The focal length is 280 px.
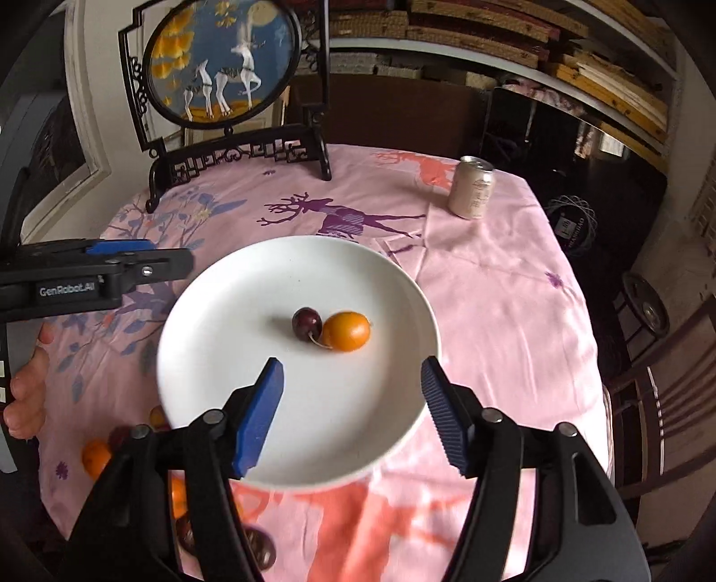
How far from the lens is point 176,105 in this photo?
0.349 m

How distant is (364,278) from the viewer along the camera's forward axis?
0.287 m

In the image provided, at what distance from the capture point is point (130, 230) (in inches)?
15.67

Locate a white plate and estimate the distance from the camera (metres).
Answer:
(224,314), 0.265 metres

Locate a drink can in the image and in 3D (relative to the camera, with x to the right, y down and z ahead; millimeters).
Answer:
(472, 188), at (174, -152, 358)

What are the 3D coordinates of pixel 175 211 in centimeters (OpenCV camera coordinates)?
(-33.2, -14.9, 41.7)

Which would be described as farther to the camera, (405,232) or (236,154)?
(236,154)

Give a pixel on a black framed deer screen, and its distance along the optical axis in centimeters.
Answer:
(224, 90), 36.2 centimeters

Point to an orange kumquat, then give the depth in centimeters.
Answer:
(347, 331), 22.7 centimeters

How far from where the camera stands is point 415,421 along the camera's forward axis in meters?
0.175

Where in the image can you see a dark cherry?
(307, 323)

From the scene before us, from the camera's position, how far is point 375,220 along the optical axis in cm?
38.1

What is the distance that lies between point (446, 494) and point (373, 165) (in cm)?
54.3

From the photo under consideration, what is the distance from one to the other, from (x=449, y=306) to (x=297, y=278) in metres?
0.168

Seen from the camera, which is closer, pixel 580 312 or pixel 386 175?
pixel 580 312

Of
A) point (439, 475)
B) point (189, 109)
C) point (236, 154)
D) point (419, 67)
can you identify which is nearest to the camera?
point (439, 475)

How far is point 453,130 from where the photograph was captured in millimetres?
887

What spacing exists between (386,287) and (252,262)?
0.490ft

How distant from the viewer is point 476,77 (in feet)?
2.582

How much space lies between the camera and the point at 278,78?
375 mm

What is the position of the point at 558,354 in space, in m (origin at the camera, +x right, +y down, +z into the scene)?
(0.222, 0.067, 0.233)

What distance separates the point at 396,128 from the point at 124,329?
3.611 ft
